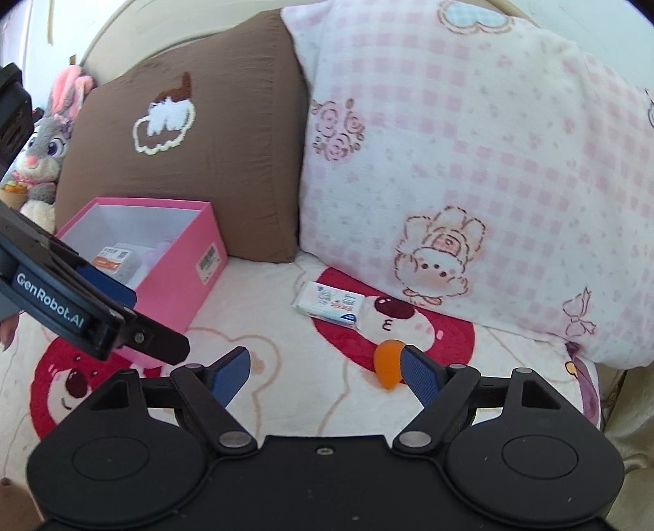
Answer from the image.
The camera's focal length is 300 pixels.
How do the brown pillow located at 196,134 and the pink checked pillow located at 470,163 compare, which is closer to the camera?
pink checked pillow
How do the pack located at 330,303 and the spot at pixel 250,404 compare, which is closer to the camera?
spot at pixel 250,404
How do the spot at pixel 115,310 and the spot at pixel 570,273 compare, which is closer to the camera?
spot at pixel 115,310
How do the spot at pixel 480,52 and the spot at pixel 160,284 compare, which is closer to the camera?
spot at pixel 480,52
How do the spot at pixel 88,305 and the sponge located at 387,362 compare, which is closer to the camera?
spot at pixel 88,305
